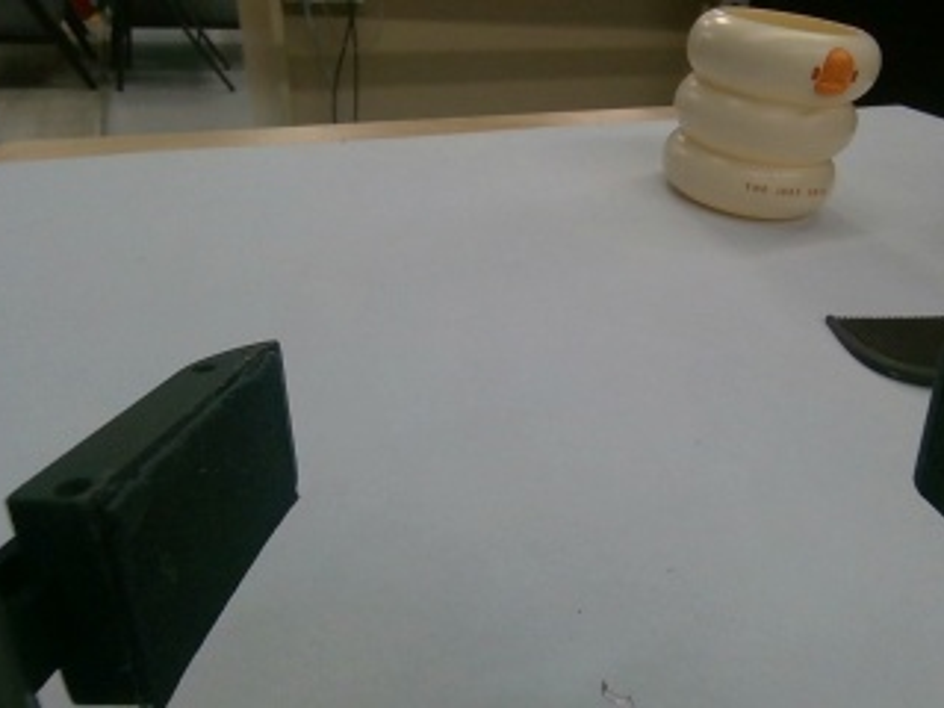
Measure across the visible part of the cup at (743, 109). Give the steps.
Actual span ≈ 10.1 cm
Edges: (676, 96), (855, 133)
Span in the image = √((855 − 676)² + (133 − 96)²) = 183 px
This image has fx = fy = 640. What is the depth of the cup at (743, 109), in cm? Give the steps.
Distance = focal length × actual span ÷ span in the image = 640 × 10.1 ÷ 183 = 35.3 cm
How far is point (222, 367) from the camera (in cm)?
8.1
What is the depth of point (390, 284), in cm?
27.4
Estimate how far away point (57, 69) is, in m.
2.858
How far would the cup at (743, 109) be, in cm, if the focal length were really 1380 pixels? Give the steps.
Distance = focal length × actual span ÷ span in the image = 1380 × 10.1 ÷ 183 = 76.2 cm
